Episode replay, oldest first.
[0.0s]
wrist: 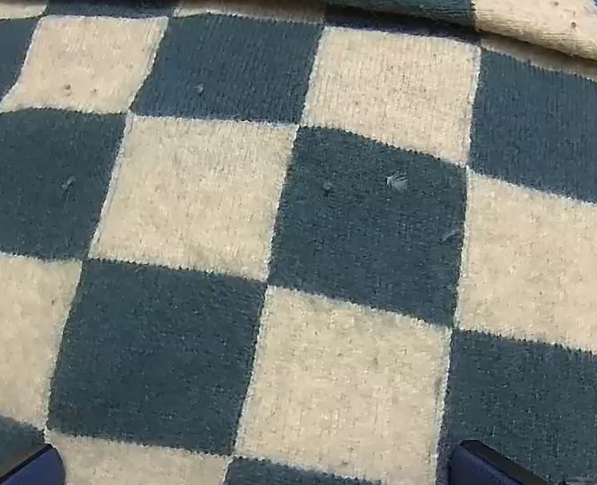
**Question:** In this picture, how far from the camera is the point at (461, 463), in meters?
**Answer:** About 0.124 metres.

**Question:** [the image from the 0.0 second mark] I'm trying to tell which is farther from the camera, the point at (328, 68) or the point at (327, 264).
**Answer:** The point at (328, 68).

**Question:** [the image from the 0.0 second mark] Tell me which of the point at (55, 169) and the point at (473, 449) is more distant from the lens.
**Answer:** The point at (55, 169).

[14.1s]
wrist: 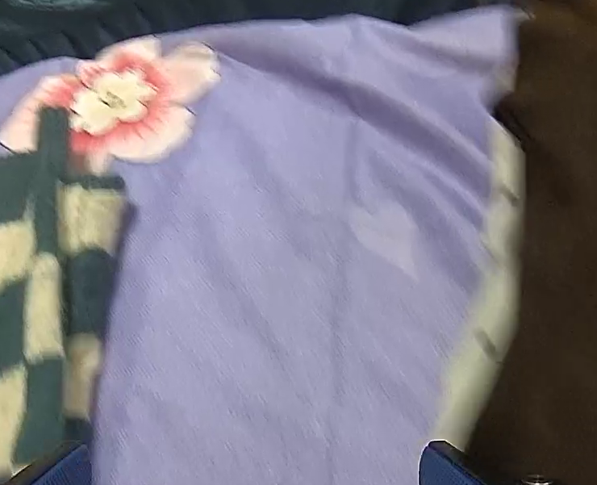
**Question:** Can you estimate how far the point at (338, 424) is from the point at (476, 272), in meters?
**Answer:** About 0.086 metres.

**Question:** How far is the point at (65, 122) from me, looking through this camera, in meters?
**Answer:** About 0.334 metres.

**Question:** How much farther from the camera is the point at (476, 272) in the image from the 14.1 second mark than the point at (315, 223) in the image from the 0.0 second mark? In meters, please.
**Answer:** 0.085 metres.

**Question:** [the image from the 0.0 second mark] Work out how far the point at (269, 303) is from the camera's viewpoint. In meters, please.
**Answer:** About 0.155 metres.

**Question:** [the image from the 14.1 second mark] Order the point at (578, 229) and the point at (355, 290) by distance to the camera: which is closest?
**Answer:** The point at (578, 229).

